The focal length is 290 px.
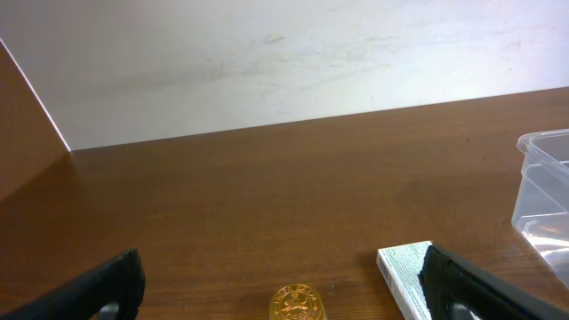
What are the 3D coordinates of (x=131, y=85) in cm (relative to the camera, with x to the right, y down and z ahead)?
(-31.8, -15.4, 58.9)

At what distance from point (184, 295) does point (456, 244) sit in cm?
27.9

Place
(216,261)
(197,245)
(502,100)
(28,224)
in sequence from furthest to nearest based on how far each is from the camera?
(502,100)
(28,224)
(197,245)
(216,261)

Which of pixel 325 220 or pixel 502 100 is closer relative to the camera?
pixel 325 220

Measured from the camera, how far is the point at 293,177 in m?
0.441

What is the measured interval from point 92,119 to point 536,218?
2.513 ft

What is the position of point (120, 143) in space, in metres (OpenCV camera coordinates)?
(-0.380, -0.040, 0.659)

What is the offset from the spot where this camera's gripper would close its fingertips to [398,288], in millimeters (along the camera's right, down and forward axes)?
(92, 70, 138)

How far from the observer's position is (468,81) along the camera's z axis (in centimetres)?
56.9

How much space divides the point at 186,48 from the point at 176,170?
0.770 ft

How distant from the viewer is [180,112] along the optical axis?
2.020 ft

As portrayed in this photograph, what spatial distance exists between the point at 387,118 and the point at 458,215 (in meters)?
0.280

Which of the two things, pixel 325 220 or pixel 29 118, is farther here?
pixel 29 118

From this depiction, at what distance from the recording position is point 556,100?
1.729 ft

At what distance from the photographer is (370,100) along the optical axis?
0.594 meters

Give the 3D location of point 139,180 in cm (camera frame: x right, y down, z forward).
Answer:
(-25.6, 3.5, 50.1)

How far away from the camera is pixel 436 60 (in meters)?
0.550

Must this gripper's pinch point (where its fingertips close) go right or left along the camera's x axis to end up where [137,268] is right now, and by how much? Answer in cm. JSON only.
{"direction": "left", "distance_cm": 4.7}

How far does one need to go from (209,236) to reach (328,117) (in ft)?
1.198

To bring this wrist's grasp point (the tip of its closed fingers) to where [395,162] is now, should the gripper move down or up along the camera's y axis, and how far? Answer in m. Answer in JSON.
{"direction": "up", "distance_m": 0.032}

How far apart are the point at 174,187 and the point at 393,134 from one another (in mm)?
382

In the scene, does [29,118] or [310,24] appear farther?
[29,118]

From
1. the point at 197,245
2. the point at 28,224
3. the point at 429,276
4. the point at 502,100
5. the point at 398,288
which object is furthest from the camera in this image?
the point at 502,100

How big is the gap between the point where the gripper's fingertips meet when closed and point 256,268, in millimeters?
224

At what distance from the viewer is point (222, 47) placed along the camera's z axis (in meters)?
0.547

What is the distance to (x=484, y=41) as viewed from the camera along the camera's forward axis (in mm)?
530

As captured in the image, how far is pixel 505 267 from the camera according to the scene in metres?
0.261
